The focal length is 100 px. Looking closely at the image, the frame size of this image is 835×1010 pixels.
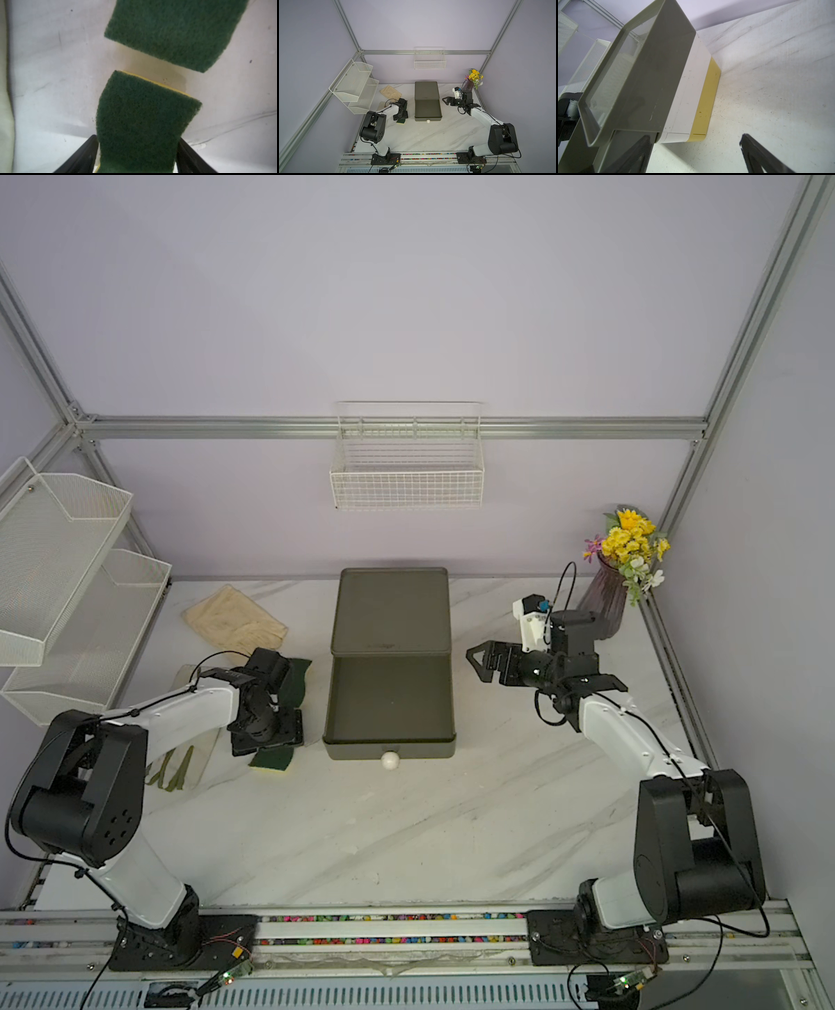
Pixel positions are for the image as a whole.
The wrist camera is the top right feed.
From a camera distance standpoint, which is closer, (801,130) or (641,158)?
(641,158)

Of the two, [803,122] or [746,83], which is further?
[746,83]

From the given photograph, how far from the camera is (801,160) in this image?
155 millimetres

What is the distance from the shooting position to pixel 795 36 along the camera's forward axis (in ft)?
0.73

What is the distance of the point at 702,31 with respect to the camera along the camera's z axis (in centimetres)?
41.9

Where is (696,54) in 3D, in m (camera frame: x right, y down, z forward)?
(0.004, -0.055, 0.191)

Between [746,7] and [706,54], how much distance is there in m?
0.25

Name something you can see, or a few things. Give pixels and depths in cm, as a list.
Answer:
- olive drawer (642, 74): 11.2 cm

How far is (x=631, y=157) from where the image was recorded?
6.8cm

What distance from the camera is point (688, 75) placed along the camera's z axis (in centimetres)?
17.5

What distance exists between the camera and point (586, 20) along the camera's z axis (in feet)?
1.75

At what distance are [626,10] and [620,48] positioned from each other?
45.1 cm

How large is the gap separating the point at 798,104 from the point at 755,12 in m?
0.30

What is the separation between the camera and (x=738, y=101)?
0.24m

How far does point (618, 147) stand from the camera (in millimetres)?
101

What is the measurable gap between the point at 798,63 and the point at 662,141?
0.29 metres

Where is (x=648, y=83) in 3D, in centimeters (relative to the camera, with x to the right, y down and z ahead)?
(-5.6, -0.1, 11.8)

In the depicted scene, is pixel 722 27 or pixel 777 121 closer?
pixel 777 121
